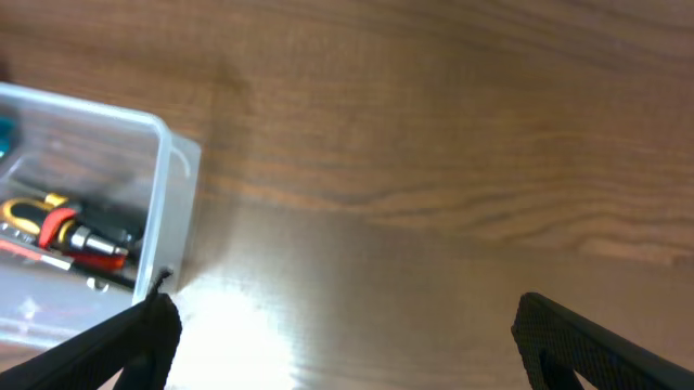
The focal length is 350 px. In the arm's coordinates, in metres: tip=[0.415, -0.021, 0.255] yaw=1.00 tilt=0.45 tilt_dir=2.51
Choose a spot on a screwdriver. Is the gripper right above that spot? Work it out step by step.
Screwdriver: pixel (25, 211)
Going straight down, the gripper lands at: (337, 233)
Offset right in the picture ≈ -0.286 m
Offset up in the picture ≈ 0.021 m
Picture right, in the arm's axes = (cos(yaw), sin(yaw)) = (cos(1.00), sin(1.00)) = (0.540, 0.841)
Picture up, in the arm's axes = (-sin(yaw), cos(yaw)) = (-0.841, 0.540)
Move = offset right × picture right + offset up × picture up = -0.286 × (0.540, 0.841) + 0.021 × (-0.841, 0.540) = (-0.172, -0.229) m
New position = tip + move = (0.415, -0.021) + (-0.172, -0.229) = (0.243, -0.250) m
Length of the move = √((-0.172)² + (-0.229)²) = 0.286 m
Lined up (within 0.02 m)? 0.286 ≥ 0.02, so no
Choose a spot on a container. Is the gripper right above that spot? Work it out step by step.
Container: pixel (98, 152)
Going straight down, the gripper lands at: (337, 233)
Offset right in the picture ≈ -0.244 m
Offset up in the picture ≈ 0.081 m
Picture right, in the arm's axes = (cos(yaw), sin(yaw)) = (cos(1.00), sin(1.00)) = (0.540, 0.841)
Picture up, in the arm's axes = (-sin(yaw), cos(yaw)) = (-0.841, 0.540)
Move = offset right × picture right + offset up × picture up = -0.244 × (0.540, 0.841) + 0.081 × (-0.841, 0.540) = (-0.200, -0.161) m
New position = tip + move = (0.415, -0.021) + (-0.200, -0.161) = (0.215, -0.182) m
Length of the move = √((-0.200)² + (-0.161)²) = 0.257 m
Lined up (within 0.02 m)? 0.257 ≥ 0.02, so no
